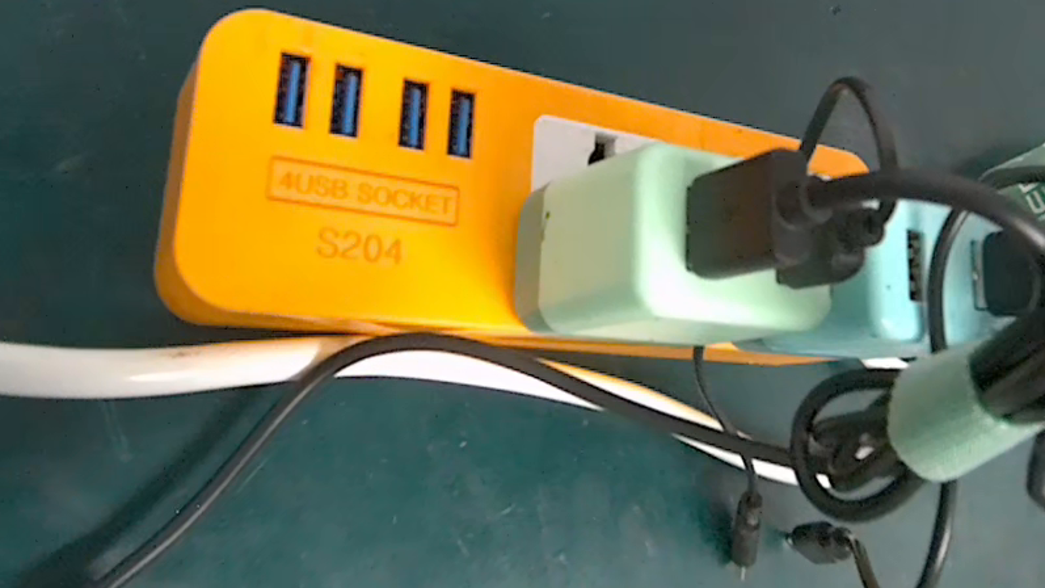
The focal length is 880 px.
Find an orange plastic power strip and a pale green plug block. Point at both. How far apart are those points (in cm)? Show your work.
Orange plastic power strip: at (365, 154), depth ≈ 15.2 cm
Pale green plug block: at (610, 280), depth ≈ 13.6 cm
Offset across the image ≈ 4.7 cm
Depth offset = 15.2 − 13.6 = 1.6 cm
Total distance = √(offset across the image² + depth offset²) = √(4.7² + 1.6²) = 5.0 cm
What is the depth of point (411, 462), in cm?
18.0
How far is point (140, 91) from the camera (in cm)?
16.2
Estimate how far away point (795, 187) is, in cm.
12.4
